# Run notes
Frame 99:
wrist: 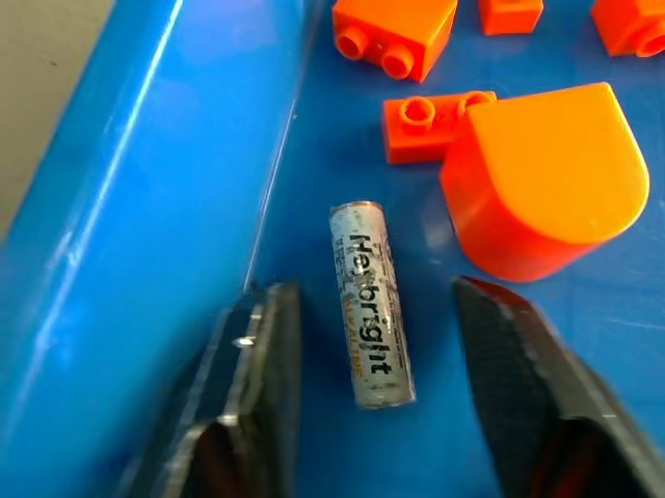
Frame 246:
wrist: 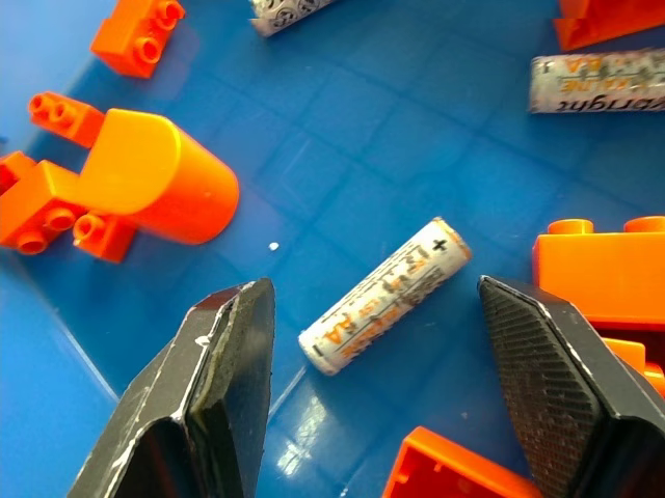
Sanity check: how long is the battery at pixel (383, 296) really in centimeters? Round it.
5 cm.
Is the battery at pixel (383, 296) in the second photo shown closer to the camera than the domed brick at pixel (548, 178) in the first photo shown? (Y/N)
N.
